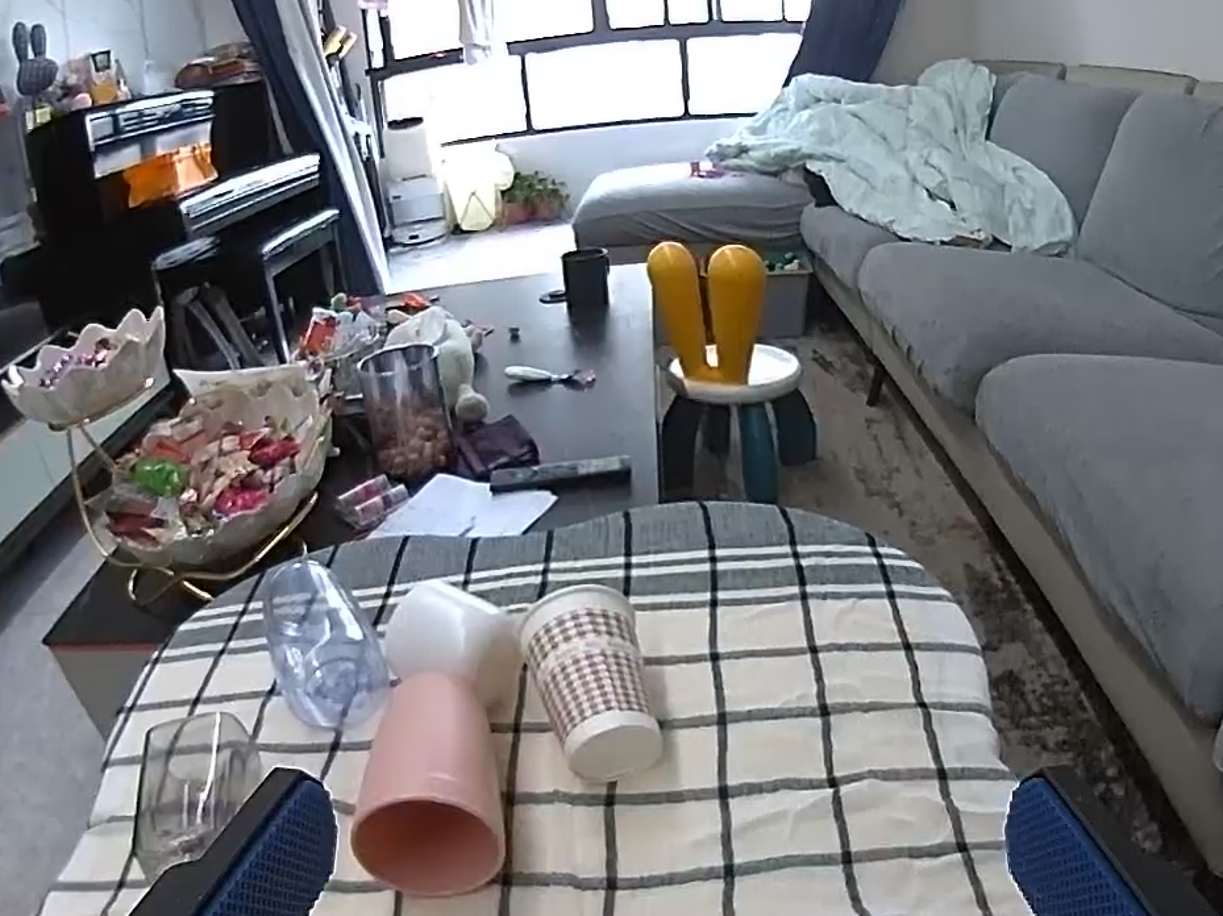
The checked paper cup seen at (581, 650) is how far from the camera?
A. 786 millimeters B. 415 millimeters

B

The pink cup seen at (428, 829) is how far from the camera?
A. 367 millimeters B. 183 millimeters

A

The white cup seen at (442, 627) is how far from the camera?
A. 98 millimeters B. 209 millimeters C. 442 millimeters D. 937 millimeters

C

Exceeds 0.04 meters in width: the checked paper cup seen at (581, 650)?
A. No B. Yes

B

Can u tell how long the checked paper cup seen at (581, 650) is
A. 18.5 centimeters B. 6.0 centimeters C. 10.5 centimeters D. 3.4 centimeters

C

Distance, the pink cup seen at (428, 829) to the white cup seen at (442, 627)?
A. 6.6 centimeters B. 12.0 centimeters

B

